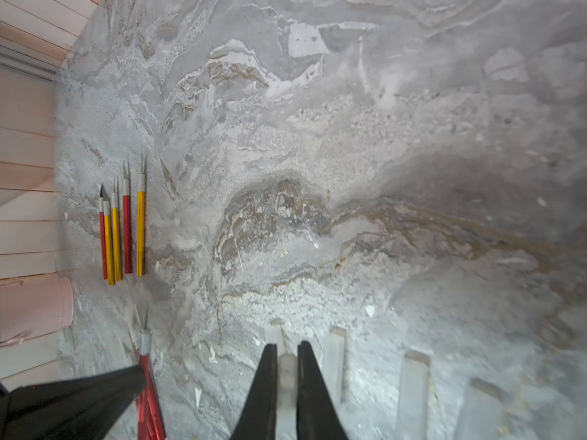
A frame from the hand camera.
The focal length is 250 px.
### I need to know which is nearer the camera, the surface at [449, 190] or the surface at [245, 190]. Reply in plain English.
The surface at [449, 190], it seems.

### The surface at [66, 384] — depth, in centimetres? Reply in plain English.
17.9 cm or so.

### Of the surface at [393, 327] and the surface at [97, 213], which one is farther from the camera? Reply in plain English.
the surface at [97, 213]

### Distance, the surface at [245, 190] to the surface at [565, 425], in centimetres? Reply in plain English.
About 20.1 cm, straight-line.

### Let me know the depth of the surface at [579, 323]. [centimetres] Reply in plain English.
Roughly 9.6 cm from the viewpoint.

